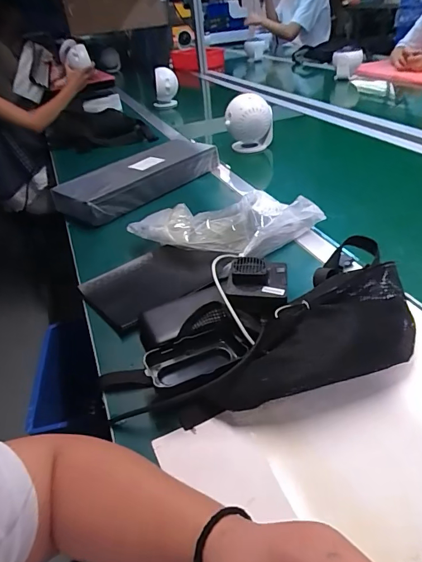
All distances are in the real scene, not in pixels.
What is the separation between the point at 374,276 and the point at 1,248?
1.59m

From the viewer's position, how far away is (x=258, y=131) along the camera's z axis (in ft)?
3.46

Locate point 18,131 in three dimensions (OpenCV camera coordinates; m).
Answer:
(-0.693, -0.540, 1.472)

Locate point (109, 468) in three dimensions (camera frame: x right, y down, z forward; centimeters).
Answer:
(-7.8, 14.3, 31.2)

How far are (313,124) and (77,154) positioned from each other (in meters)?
0.72

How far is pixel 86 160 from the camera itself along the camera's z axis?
1213 millimetres

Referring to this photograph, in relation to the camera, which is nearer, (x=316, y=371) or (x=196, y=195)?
(x=316, y=371)

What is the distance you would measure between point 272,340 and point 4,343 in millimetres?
1547

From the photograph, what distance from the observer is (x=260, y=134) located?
1064 millimetres

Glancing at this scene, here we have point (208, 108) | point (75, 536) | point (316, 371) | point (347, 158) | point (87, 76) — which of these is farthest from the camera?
point (208, 108)

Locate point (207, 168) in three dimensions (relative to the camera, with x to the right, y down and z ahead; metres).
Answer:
(-0.008, -0.263, 0.951)

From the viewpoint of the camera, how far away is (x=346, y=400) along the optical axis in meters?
0.40

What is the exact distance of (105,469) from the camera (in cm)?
31.0

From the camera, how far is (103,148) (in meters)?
1.24

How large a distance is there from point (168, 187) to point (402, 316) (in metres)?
0.60

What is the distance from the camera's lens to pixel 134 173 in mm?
857

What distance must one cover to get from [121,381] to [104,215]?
42.3cm

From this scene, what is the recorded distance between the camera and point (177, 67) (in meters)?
2.29

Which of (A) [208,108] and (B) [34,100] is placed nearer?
(B) [34,100]

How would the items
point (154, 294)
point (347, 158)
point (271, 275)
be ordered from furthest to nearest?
point (347, 158) → point (154, 294) → point (271, 275)

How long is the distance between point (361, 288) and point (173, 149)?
2.101 ft

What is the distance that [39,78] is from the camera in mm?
1748

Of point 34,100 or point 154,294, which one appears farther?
point 34,100
